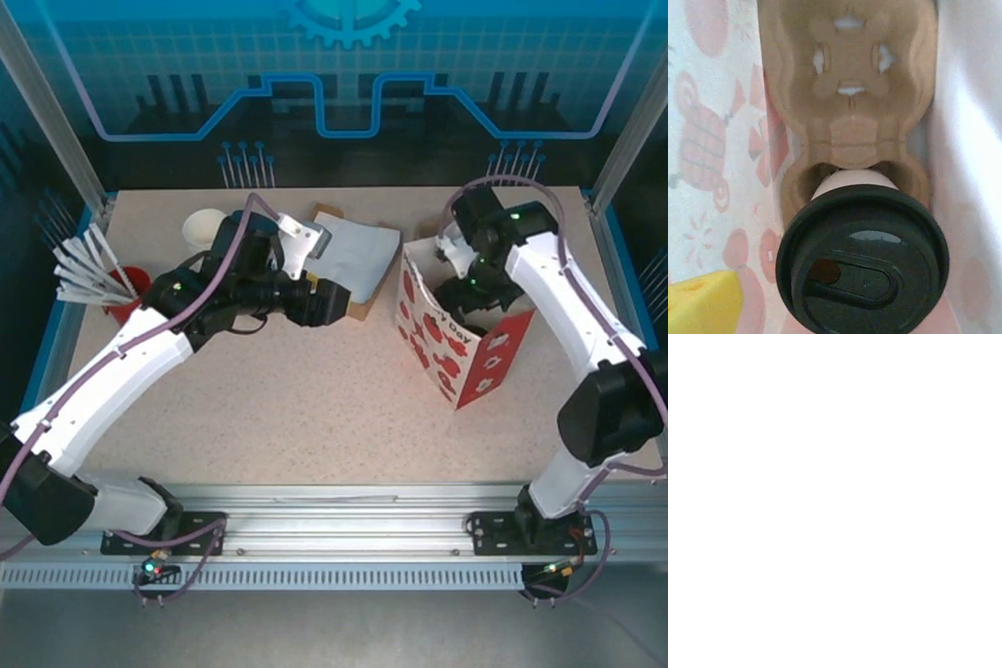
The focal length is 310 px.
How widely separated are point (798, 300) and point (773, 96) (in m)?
0.125

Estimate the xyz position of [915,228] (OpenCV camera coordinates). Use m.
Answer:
(0.038, 0.029, 0.144)

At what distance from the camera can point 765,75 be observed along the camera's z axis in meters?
0.202

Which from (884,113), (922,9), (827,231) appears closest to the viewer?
(827,231)

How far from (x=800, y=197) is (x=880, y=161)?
6.2cm

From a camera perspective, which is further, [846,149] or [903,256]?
[846,149]

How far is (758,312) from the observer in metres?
0.176

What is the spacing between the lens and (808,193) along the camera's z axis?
8.95 inches

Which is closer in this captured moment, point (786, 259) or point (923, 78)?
point (786, 259)

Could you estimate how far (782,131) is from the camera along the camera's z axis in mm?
215

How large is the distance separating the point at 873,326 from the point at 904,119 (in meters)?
0.126

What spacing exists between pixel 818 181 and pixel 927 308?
0.113 meters

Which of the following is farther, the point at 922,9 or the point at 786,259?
the point at 922,9

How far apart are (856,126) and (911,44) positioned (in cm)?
6.1

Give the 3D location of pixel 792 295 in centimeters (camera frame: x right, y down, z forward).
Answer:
(-2.0, 6.0, 14.7)

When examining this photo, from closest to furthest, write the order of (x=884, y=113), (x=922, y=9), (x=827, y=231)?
1. (x=827, y=231)
2. (x=922, y=9)
3. (x=884, y=113)

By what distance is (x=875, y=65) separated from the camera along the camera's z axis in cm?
20.8

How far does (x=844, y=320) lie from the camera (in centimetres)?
15.4

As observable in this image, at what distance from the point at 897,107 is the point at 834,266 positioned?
0.370 ft

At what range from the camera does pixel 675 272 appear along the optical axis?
119mm

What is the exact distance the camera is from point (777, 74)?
20.2cm

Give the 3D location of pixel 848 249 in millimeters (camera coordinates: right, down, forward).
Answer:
(6, 37, 141)

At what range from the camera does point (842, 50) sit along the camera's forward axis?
0.688 feet
